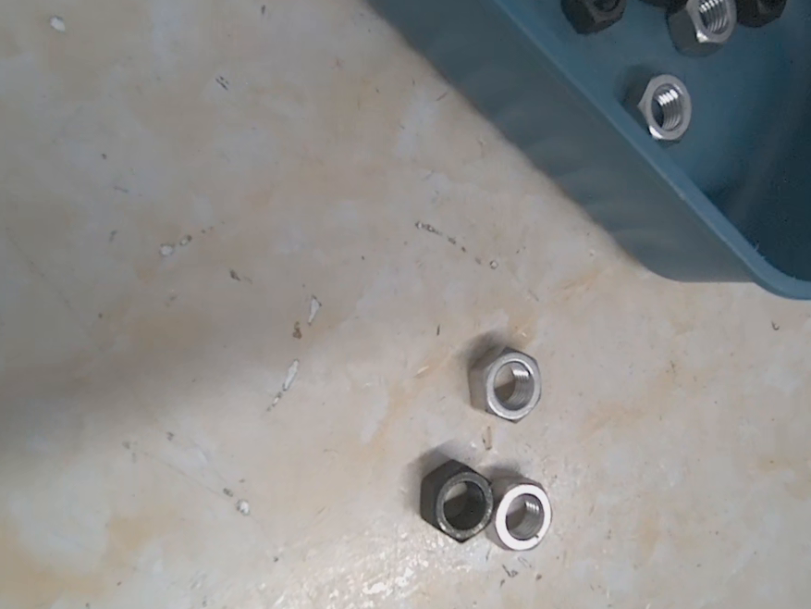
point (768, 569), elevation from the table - 0.0 cm
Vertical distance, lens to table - 20.5 cm
